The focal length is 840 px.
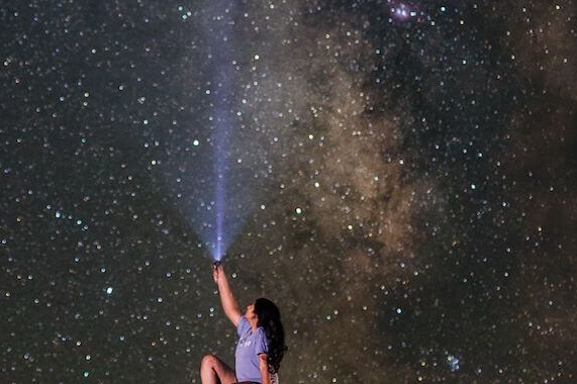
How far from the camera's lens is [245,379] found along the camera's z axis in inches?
284

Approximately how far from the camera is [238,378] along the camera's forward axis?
285 inches

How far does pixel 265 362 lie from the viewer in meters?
7.12

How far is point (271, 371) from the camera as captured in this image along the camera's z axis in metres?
7.20

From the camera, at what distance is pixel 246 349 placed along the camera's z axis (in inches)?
287

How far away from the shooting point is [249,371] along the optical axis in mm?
7229
